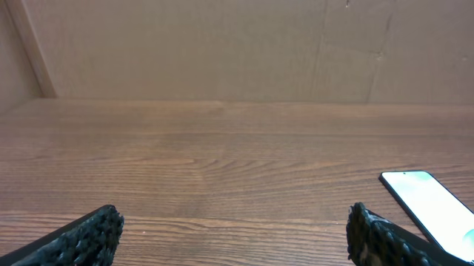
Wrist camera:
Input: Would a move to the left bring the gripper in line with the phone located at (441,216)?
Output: No.
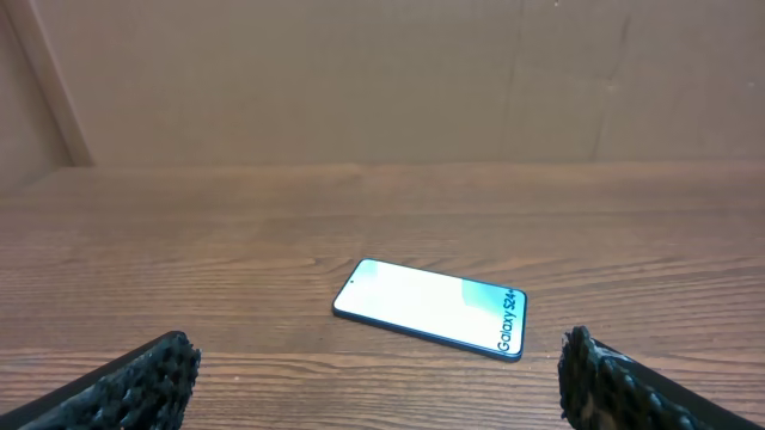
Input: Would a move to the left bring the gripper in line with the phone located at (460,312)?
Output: No.
